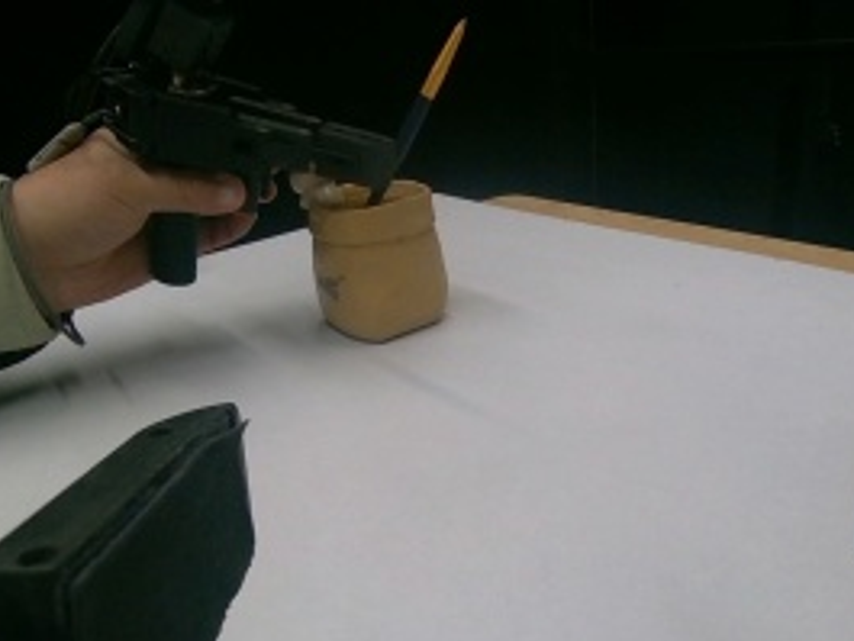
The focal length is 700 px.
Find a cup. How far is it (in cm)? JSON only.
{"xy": [375, 243], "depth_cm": 37.6}
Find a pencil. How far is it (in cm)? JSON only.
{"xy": [407, 133], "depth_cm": 36.8}
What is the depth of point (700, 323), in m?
0.39
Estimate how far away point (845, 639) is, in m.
0.19
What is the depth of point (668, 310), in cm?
40.5
